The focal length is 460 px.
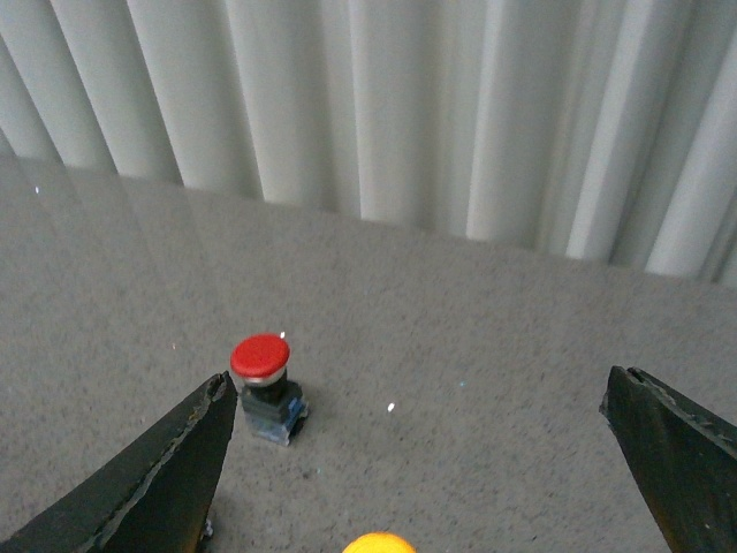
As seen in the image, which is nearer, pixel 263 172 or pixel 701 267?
pixel 701 267

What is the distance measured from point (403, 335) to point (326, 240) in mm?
198

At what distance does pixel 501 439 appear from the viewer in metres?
0.326

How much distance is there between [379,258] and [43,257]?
42.3cm

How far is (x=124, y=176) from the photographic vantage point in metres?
0.772

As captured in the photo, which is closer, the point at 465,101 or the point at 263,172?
the point at 465,101

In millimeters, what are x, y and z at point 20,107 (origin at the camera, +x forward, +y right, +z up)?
(789, -606, 303)

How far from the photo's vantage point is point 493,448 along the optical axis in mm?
320

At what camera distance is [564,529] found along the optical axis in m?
0.273

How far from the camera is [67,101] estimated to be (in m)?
0.722

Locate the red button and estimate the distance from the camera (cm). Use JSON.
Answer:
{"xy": [260, 357], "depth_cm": 29.4}

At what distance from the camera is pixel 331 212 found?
2.242ft

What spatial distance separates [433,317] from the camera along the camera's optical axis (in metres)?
0.439

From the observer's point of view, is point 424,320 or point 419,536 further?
point 424,320

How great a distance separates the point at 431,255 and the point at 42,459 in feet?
1.320

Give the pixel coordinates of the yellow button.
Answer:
(378, 542)

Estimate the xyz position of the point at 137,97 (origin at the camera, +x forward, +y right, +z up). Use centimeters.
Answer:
(66.6, -33.9, 27.0)

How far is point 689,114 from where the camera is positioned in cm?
41.7

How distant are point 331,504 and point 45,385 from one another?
280 mm
